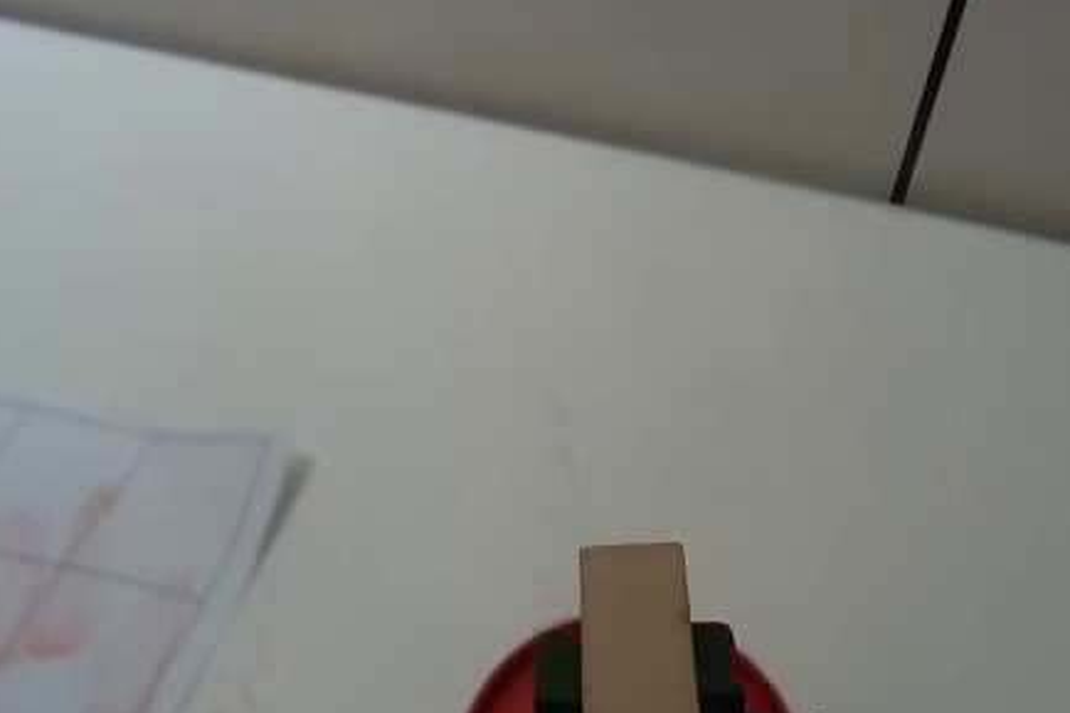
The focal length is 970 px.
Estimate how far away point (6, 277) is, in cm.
27.6
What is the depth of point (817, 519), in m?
0.251
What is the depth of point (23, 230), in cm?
28.9
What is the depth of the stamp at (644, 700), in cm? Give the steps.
True size ≈ 1.7 cm
Opposite edges: (583, 703), (698, 698)
Size in pixels = √((698 - 583)² + (703 - 698)²) = 115 px
Depth = focal length · true size / size in pixels = 970 · 1.7 / 115 = 14.3 cm
